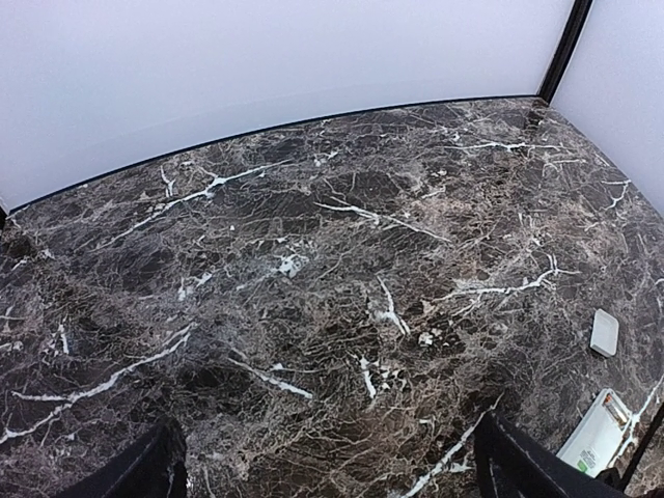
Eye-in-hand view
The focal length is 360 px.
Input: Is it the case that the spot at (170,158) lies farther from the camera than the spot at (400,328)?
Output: yes
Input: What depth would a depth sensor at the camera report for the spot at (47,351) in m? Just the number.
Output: 0.295
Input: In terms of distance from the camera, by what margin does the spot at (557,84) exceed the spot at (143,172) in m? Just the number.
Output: 0.239
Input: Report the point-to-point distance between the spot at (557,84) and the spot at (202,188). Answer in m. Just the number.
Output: 0.859
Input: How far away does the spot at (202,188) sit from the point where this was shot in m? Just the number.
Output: 0.441
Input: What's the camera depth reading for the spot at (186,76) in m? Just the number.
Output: 0.428
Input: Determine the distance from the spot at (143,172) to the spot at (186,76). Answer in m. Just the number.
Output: 0.149
